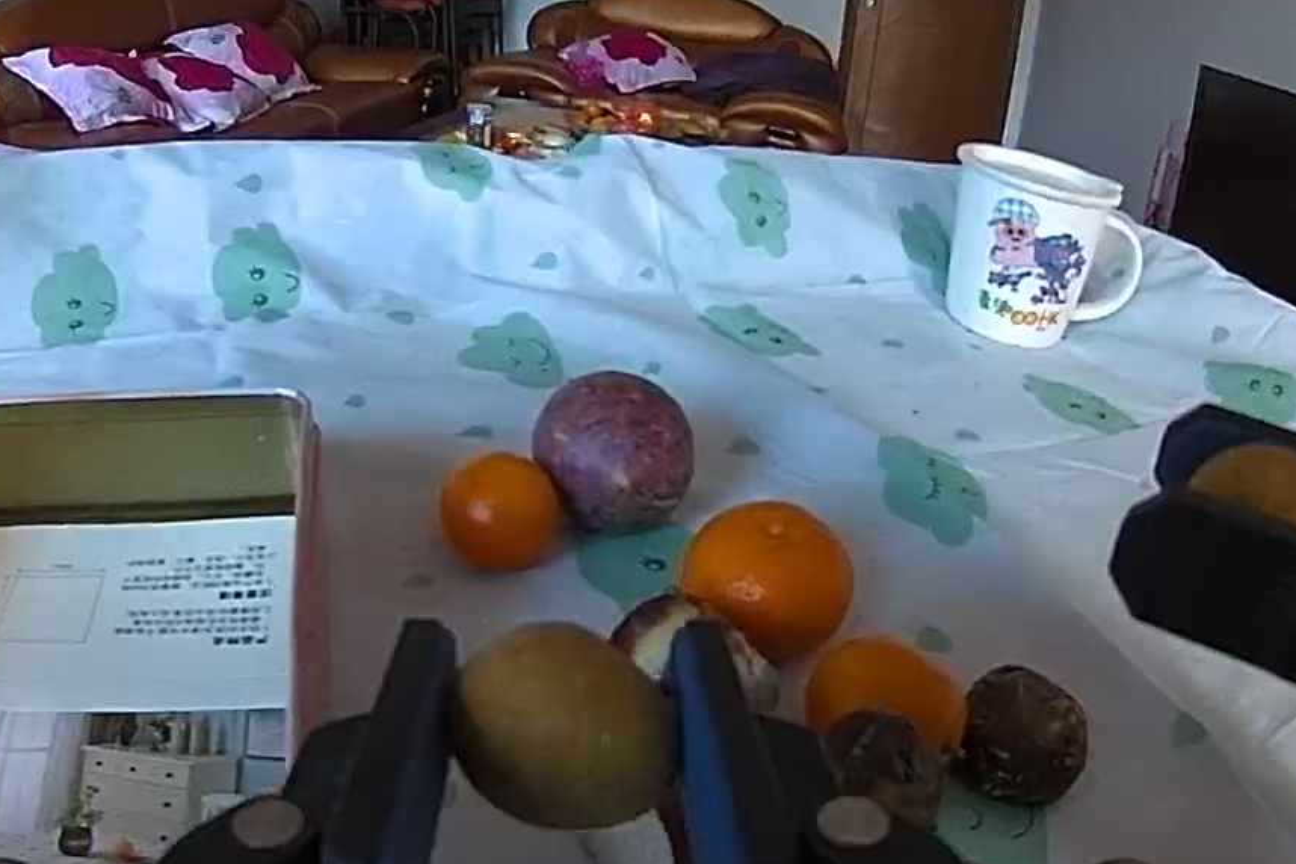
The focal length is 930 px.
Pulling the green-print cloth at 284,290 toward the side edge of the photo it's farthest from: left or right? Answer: Right
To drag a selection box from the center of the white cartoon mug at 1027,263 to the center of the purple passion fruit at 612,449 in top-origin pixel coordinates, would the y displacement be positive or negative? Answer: Positive
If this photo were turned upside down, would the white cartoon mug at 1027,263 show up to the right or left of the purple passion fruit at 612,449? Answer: Left
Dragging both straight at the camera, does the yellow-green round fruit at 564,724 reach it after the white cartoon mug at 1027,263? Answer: No
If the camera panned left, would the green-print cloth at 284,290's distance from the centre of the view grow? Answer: No
